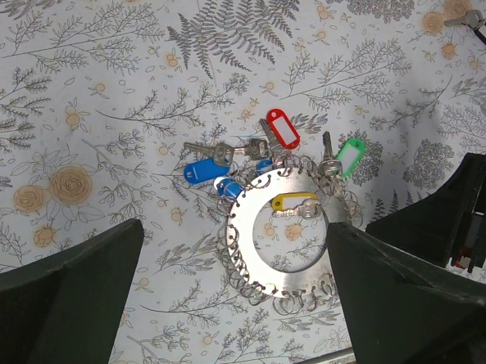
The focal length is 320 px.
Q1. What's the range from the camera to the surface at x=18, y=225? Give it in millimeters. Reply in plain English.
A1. From the lens, the surface at x=18, y=225 is about 301 millimeters away.

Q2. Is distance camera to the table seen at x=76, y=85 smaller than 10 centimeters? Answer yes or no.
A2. No.

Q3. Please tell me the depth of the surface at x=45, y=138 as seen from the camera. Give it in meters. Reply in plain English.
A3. The surface at x=45, y=138 sits 0.309 meters from the camera.

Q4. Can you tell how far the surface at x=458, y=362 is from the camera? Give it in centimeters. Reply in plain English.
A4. Seen from the camera, the surface at x=458, y=362 lies at a depth of 6.4 centimeters.

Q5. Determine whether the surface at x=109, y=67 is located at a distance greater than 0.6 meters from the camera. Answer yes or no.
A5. No.

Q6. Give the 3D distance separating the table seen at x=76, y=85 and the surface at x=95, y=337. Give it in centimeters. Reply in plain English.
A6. The table seen at x=76, y=85 and the surface at x=95, y=337 are 28.7 centimeters apart.

